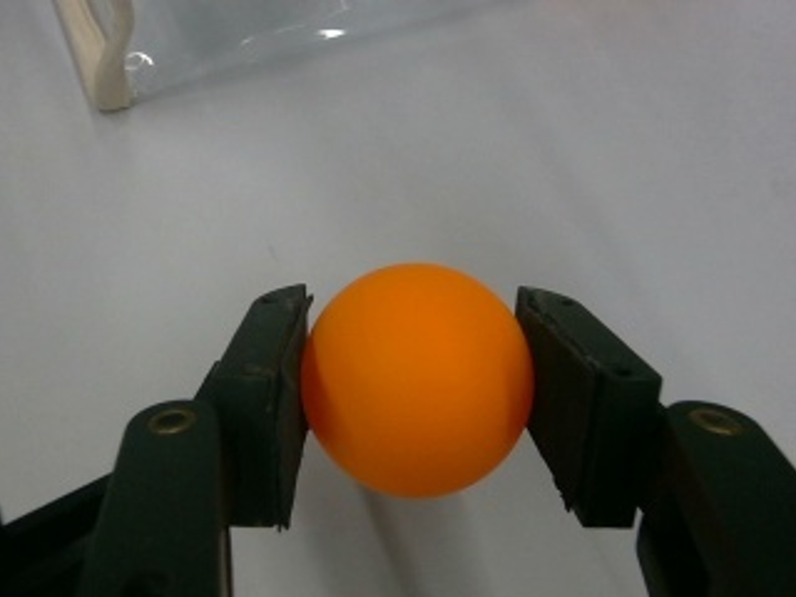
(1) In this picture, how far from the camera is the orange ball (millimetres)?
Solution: 68 millimeters
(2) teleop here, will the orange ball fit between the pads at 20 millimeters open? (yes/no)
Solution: no
